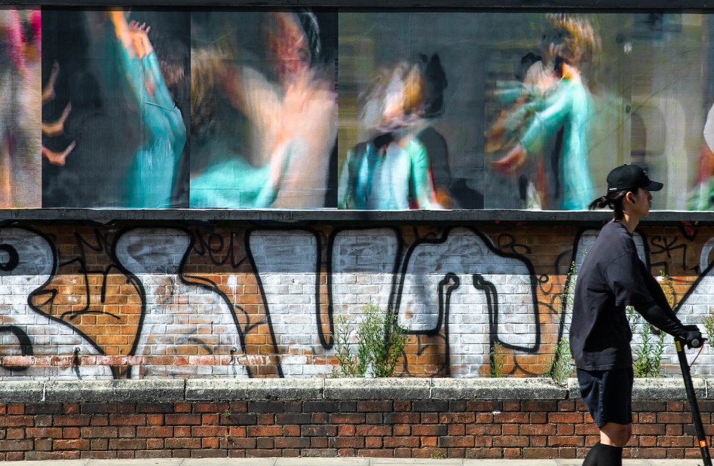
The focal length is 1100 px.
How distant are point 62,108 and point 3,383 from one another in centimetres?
363

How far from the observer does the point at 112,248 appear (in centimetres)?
1149

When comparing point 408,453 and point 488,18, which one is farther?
point 488,18

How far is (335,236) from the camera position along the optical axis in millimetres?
11436

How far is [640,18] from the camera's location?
442 inches

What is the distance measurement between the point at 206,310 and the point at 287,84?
8.10 feet

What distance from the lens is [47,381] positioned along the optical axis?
8.72 metres

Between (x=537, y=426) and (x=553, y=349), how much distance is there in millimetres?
2702

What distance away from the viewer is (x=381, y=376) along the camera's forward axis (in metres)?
10.6

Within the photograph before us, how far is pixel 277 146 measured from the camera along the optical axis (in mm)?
11372

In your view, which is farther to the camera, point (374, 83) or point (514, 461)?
point (374, 83)

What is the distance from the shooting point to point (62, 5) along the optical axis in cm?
1137

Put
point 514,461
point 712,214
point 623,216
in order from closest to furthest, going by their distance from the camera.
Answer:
point 623,216, point 514,461, point 712,214

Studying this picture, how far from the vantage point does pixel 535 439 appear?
8680 millimetres

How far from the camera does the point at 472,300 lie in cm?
1131

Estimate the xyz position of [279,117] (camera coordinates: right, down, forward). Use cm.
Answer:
(-80, -120, 1138)

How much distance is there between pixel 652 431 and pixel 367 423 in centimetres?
225

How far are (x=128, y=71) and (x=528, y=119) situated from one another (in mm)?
4131

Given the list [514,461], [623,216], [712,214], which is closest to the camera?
[623,216]

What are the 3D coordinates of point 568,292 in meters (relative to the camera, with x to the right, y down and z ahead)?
(2.17, 0.61, 11.23)

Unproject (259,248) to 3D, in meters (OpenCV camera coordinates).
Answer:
(-1.00, 0.16, 11.44)

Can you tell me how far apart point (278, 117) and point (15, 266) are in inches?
122

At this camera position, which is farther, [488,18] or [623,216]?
[488,18]
